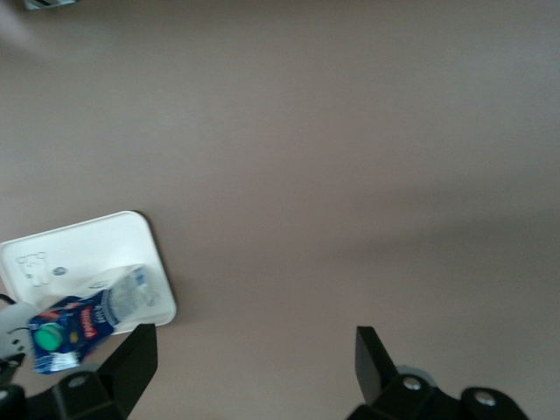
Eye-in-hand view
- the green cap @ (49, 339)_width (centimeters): 3.5
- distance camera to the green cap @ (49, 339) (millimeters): 426
